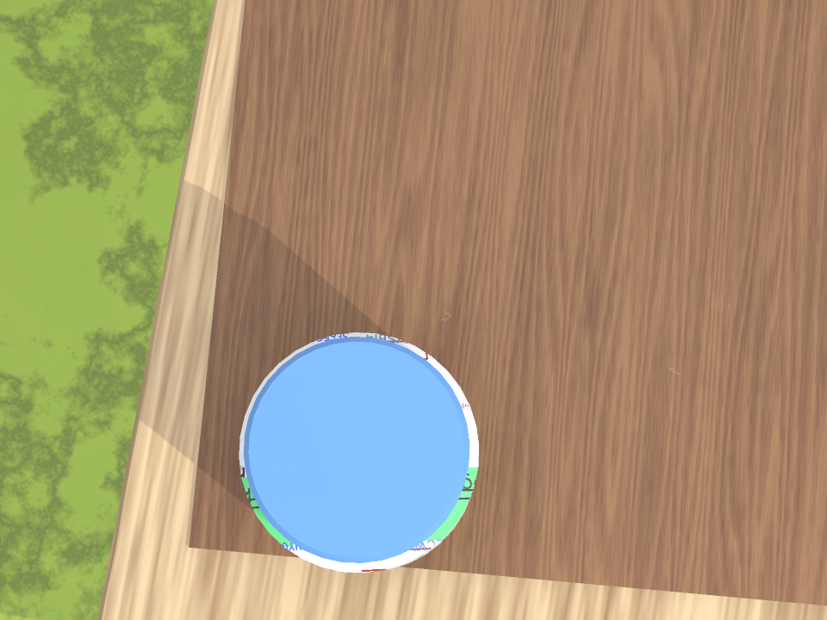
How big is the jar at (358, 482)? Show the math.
True span ≈ 8.7 cm
Edges: (358, 332), (358, 572)
Span in pixels = 572 − 332 = 240 px
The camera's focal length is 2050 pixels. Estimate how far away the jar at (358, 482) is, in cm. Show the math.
Depth = focal length × true span / span in pixels = 2050 × 8.7 / 240 = 74.3 cm
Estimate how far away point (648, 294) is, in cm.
83.1
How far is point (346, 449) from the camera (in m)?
0.729
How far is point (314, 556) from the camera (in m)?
0.742
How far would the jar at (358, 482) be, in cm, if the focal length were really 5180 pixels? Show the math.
Depth = focal length × true span / span in pixels = 5180 × 8.7 / 240 = 187.8 cm
